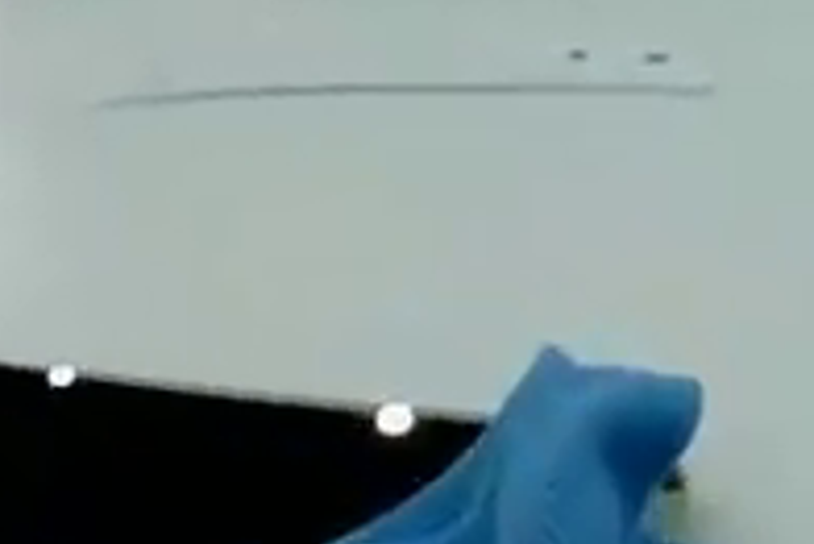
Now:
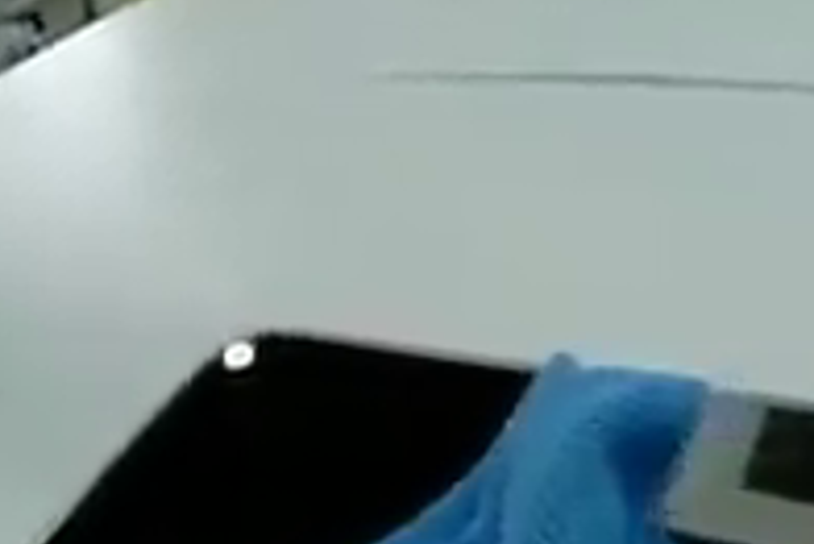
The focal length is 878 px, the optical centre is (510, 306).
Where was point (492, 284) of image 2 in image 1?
[137, 303]
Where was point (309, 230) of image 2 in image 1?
[3, 259]
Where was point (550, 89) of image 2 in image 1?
[245, 104]
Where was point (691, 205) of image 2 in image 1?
[334, 214]
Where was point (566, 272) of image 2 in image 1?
[204, 287]
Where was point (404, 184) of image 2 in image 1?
[91, 209]
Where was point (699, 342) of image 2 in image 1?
[302, 349]
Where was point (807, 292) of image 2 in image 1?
[417, 294]
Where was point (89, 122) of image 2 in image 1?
out of view
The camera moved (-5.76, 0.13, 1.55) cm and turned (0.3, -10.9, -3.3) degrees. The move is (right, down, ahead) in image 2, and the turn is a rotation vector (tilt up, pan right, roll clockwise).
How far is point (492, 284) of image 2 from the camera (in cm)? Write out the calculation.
Match in image 1: (137, 303)
Lens distortion: too large to triangulate
Depth: about 24.5 cm
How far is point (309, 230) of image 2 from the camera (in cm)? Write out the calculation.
Match in image 1: (3, 259)
Lens distortion: too large to triangulate
Depth: about 29.1 cm
